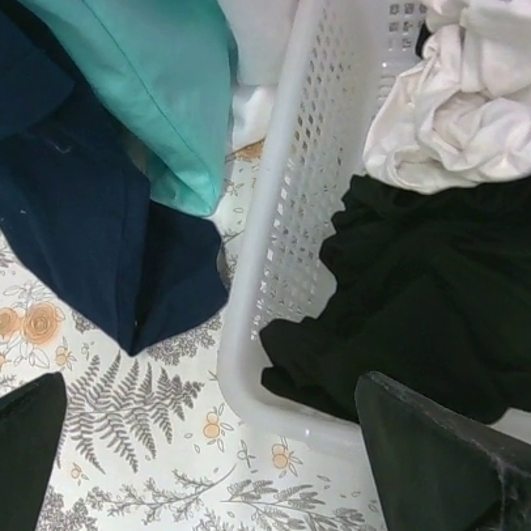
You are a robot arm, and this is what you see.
Check: the white basket at (301, 196) lies to the left of the end effector? Return a boolean.
=> false
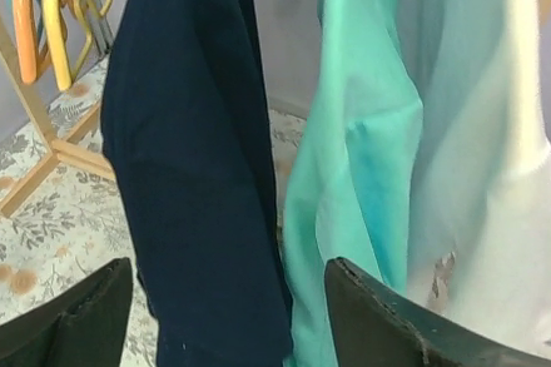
Check: the t-shirt at (197, 148) lies to the left of the end effector? Return a boolean.
=> true
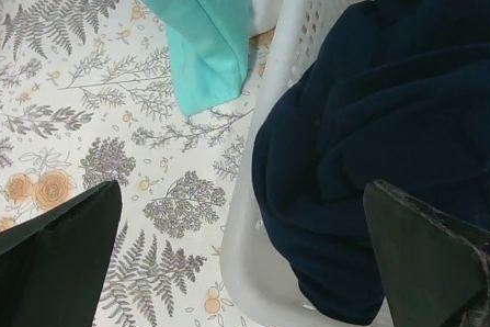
Check: the basket at (300, 0) lies to the left of the end effector? Return a boolean.
=> false
